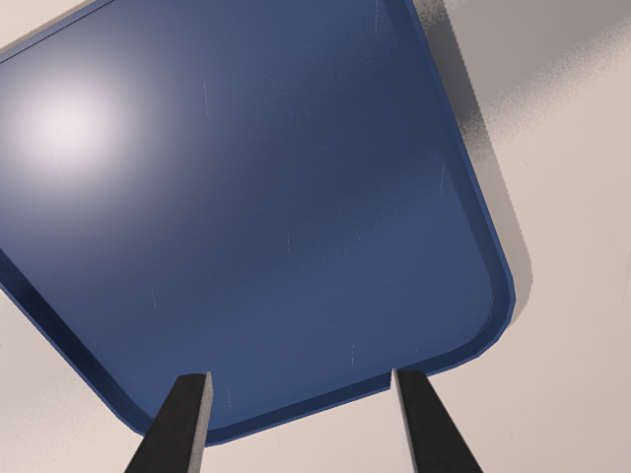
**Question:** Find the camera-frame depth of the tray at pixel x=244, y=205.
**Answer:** 29 centimeters

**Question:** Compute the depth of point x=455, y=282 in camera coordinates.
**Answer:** 31 centimeters

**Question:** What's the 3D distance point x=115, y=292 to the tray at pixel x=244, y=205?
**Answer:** 9 centimeters

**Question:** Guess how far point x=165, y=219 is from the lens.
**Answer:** 29 centimeters

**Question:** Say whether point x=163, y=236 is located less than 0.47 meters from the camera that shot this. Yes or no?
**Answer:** yes

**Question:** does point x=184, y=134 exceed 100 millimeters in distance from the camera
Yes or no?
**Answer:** yes

